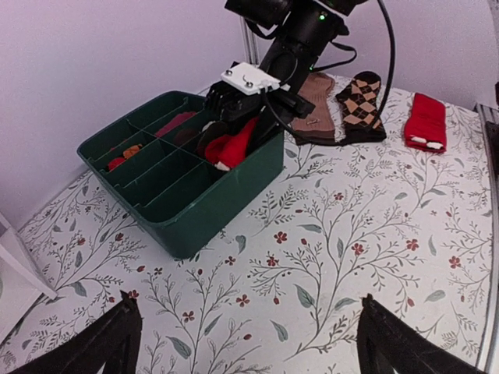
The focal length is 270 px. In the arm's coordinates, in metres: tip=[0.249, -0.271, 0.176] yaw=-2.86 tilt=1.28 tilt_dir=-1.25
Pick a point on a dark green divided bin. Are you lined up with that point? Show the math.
Dark green divided bin: at (172, 195)
Where the gripper would land, going straight down: (270, 371)
Gap right in the image ≈ -0.111 m
Gap up in the image ≈ 0.196 m
Image right, in the arm's axes = (cos(yaw), sin(yaw)) = (cos(-2.86), sin(-2.86)) = (-0.961, -0.278)
Image up, in the arm's axes = (-sin(yaw), cos(yaw)) = (0.278, -0.961)
Move = gap right * image right + gap up * image up = -0.111 * (-0.961, -0.278) + 0.196 * (0.278, -0.961) = (0.161, -0.157) m
Target = tip + move = (0.249, -0.271) + (0.161, -0.157) = (0.410, -0.428) m
Distance to move = sqrt(0.161^2 + (-0.157)^2) = 0.225 m
Lined up (within 0.02 m)? 0.225 >= 0.02, so no
